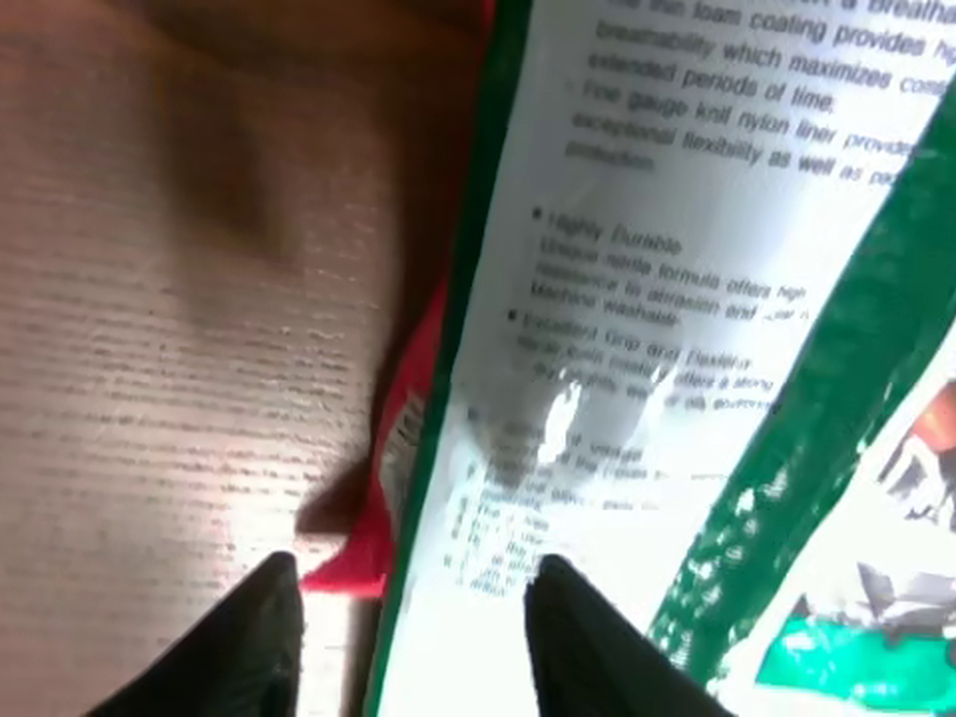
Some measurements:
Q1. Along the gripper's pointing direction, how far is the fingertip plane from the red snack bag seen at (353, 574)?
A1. 0.045 m

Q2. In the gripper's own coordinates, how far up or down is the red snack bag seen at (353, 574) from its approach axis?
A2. down 0.041 m

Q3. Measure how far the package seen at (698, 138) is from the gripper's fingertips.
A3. 0.078 m

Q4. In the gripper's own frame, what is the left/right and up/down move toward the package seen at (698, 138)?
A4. right 0.042 m, then up 0.060 m

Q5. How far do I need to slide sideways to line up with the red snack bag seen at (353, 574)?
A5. left 0.012 m

